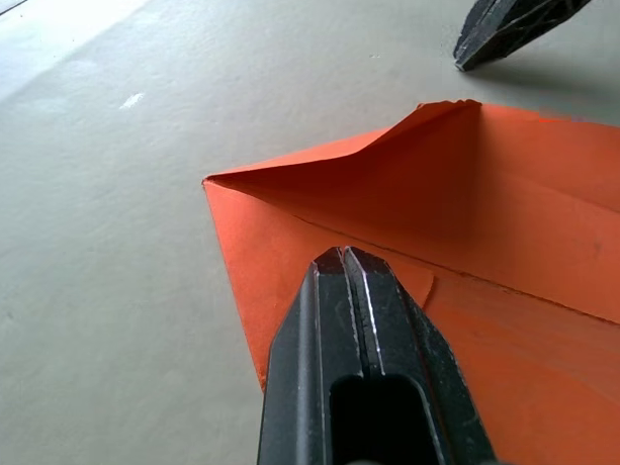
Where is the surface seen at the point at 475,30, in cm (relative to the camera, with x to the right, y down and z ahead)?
(6.5, -7.9, 15.5)

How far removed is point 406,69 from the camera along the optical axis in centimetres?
16.2

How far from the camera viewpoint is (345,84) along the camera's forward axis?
156 mm

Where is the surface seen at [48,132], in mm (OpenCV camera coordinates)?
(-92, -35, 140)

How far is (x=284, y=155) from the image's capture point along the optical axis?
0.133 meters

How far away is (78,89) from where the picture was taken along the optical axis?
15.5 cm

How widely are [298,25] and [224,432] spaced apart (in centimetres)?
17.0

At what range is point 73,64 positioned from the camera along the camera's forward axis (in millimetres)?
165

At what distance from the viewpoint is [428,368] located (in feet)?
0.198

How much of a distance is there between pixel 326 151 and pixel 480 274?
59mm

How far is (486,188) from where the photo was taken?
12.1 centimetres

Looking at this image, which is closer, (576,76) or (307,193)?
(307,193)

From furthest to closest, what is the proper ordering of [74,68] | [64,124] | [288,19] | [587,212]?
[288,19], [74,68], [64,124], [587,212]

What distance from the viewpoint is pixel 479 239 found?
11.1 cm

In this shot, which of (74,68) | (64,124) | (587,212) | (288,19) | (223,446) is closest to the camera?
(223,446)

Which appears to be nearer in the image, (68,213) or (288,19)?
(68,213)

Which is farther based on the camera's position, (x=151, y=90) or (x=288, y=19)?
(x=288, y=19)

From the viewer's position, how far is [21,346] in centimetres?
9.4

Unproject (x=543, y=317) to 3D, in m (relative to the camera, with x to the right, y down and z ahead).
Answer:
(0.058, 0.021, 0.097)

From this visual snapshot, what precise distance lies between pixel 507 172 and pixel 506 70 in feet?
0.211

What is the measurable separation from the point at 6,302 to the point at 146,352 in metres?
0.041

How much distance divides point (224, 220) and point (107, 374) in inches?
1.89

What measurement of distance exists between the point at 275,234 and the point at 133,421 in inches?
2.14
